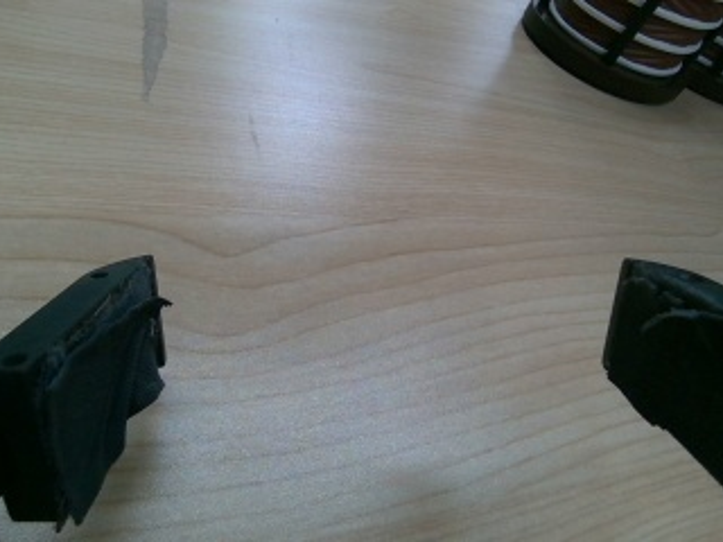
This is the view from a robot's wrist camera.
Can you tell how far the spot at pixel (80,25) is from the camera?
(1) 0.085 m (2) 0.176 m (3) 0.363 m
2
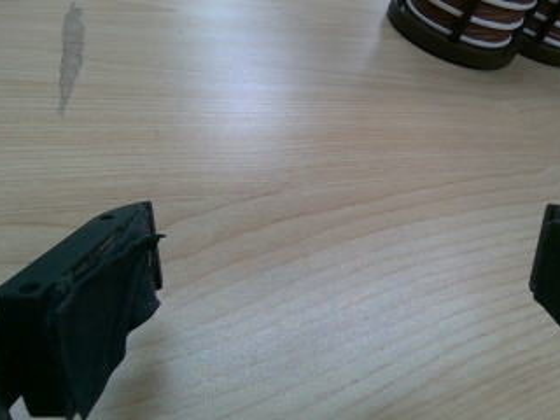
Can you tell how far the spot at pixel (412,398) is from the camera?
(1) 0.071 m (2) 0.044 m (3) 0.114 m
3
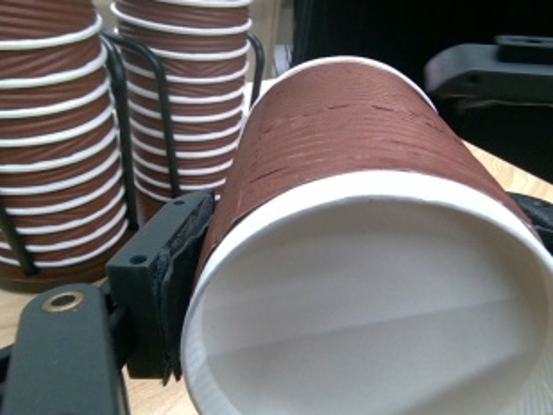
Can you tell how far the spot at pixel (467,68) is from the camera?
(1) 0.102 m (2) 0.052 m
1
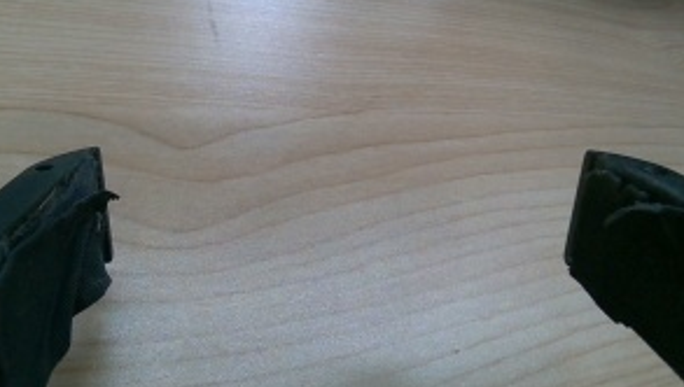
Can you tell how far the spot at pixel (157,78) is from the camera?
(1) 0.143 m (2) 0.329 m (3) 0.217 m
1
